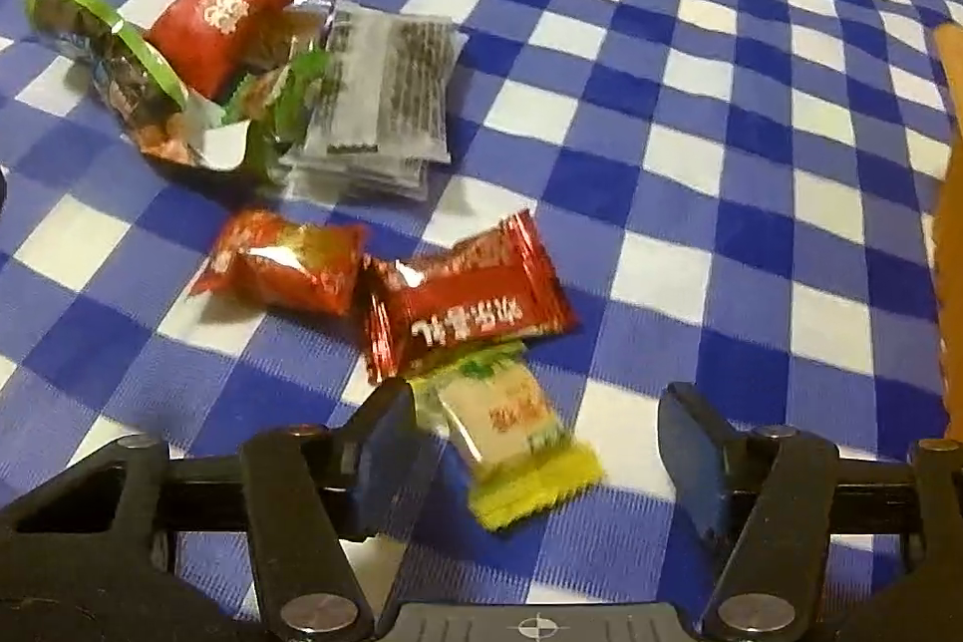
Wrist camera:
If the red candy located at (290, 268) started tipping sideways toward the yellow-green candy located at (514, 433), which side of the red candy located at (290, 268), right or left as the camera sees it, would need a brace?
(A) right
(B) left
(A) right
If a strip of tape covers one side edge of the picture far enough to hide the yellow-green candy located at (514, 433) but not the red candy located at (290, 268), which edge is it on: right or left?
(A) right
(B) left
(A) right
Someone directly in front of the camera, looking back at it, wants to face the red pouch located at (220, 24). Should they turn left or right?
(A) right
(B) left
(A) right
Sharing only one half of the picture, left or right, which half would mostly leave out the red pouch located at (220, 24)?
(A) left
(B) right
(B) right
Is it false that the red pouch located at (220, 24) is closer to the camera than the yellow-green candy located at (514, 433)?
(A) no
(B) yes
(B) yes
